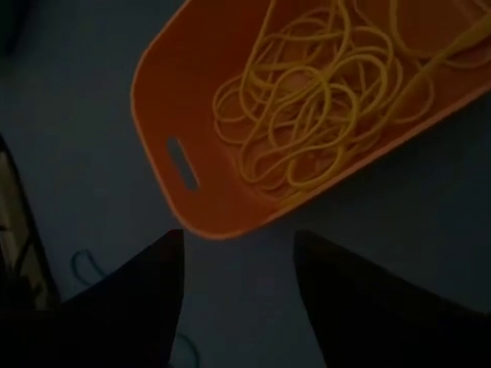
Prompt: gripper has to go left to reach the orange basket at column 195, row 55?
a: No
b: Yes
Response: b

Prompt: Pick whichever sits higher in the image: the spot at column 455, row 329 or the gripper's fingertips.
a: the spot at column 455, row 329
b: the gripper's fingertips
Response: b

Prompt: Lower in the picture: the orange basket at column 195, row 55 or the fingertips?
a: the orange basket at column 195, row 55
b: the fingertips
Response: b

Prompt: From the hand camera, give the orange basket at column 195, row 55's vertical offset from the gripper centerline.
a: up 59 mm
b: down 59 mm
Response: a

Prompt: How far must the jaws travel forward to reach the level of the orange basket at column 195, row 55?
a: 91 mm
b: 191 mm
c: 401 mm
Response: a

